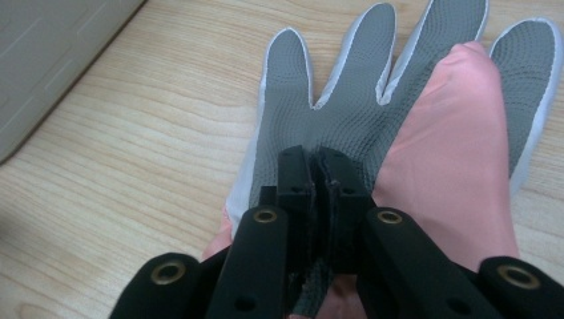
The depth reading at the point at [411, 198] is 0.094 metres.
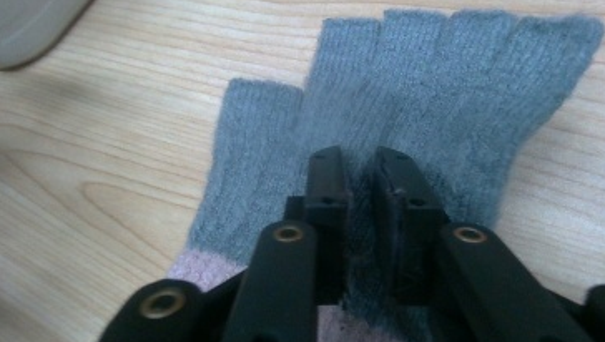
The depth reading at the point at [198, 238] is 0.110 metres.
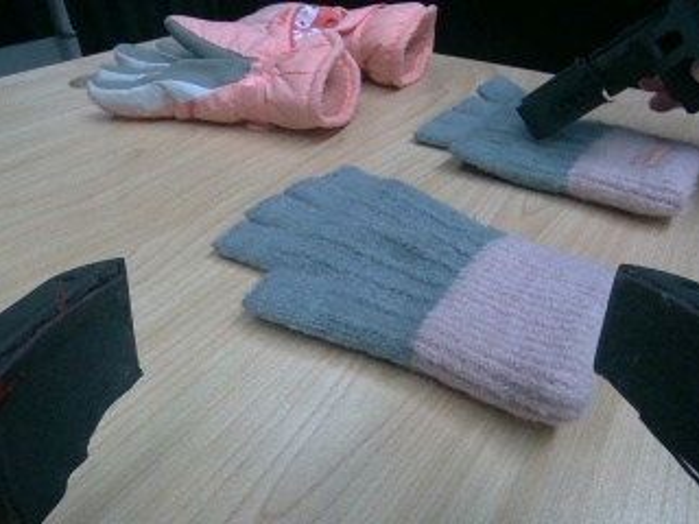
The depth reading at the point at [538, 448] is 0.142 metres.
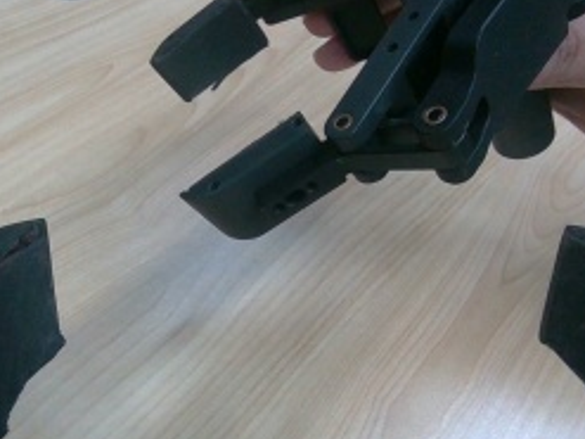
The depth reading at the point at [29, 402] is 0.216 metres.
